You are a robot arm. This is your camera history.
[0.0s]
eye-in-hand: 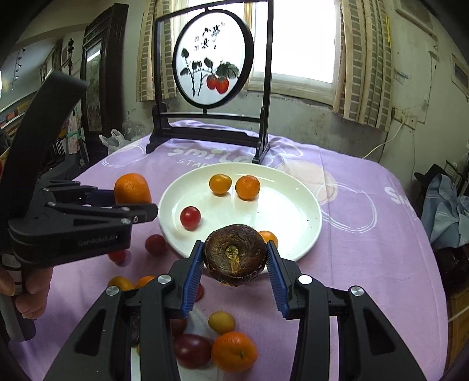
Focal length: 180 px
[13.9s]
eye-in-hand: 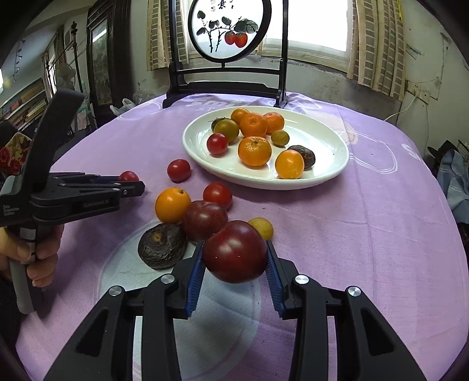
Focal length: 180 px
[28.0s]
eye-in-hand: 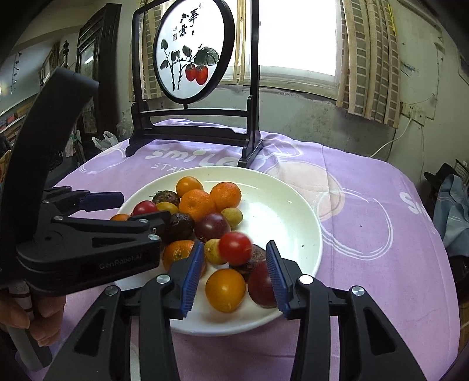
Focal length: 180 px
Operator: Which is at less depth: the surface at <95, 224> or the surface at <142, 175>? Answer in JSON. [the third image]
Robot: {"answer": "surface at <95, 224>"}
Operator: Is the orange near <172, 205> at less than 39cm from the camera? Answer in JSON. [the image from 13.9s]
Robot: {"answer": true}
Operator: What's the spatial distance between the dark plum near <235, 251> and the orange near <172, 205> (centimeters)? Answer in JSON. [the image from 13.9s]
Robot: {"answer_cm": 8.8}
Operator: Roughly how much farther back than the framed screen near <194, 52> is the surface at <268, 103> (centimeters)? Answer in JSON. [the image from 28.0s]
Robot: {"answer_cm": 59.6}
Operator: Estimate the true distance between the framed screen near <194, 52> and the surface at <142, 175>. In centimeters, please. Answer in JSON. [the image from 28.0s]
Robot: {"answer_cm": 28.6}
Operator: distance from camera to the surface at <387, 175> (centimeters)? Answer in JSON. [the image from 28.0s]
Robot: {"answer_cm": 32.3}
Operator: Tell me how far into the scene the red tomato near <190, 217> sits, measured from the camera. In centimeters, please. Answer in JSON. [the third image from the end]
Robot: {"answer_cm": 25.0}
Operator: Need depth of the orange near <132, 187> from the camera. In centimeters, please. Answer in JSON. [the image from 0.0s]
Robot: {"answer_cm": 15.1}
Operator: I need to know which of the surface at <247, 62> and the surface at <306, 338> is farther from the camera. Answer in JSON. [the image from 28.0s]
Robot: {"answer": "surface at <247, 62>"}
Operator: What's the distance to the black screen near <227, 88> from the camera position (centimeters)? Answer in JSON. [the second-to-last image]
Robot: {"answer_cm": 45.2}
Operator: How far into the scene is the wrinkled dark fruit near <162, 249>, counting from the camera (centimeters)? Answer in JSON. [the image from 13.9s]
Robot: {"answer_cm": 13.9}
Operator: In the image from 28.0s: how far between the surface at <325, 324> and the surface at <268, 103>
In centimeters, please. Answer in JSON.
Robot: {"answer_cm": 101.8}
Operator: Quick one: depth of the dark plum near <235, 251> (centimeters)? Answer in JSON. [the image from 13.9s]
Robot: {"answer_cm": 9.6}
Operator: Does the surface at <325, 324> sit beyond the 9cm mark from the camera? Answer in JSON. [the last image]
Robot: {"answer": false}
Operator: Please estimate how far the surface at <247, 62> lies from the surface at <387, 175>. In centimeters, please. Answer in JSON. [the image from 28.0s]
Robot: {"answer_cm": 92.1}
